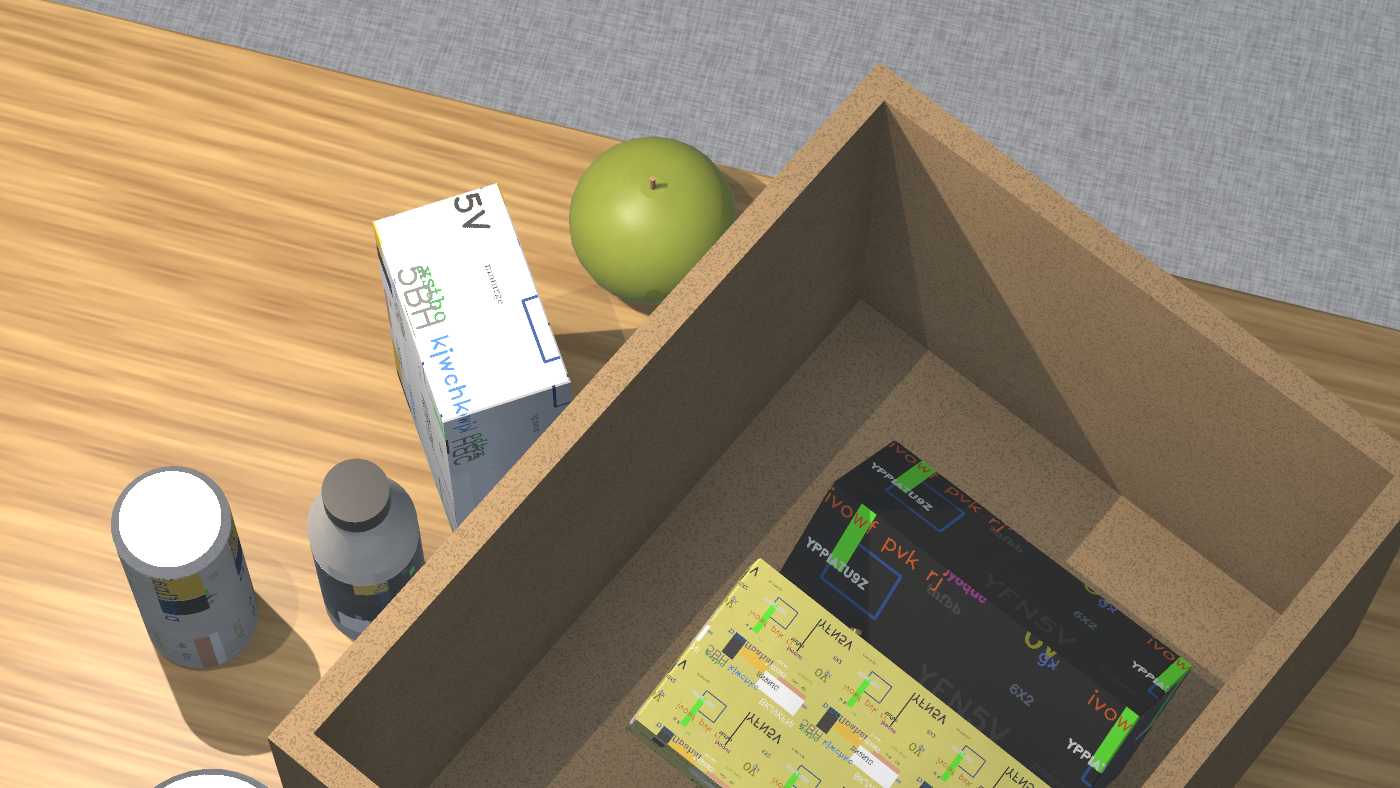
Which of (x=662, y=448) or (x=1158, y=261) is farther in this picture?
(x=1158, y=261)

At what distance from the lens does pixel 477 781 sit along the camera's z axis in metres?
1.814

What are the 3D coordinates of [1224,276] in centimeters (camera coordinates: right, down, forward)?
(36.0, -8.1, 269.2)

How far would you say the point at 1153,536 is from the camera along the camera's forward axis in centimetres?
186.3

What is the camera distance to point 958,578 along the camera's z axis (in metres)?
1.754

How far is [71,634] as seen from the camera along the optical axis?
1842 mm

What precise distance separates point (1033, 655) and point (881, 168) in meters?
0.229

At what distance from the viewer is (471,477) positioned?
176.4 centimetres

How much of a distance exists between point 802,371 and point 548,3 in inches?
36.46

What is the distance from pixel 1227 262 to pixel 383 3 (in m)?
0.619

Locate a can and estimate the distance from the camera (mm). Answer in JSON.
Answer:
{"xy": [185, 566], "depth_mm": 1714}

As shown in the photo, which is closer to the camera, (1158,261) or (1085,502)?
(1085,502)

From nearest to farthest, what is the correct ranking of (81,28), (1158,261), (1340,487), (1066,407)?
(1340,487) → (1066,407) → (81,28) → (1158,261)

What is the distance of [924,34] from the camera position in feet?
9.055

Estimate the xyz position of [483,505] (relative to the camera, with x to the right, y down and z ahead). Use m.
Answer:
(-0.090, 0.046, 1.634)

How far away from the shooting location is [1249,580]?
72.53 inches

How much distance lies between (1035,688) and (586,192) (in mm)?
325

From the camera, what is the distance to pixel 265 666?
183.7 centimetres
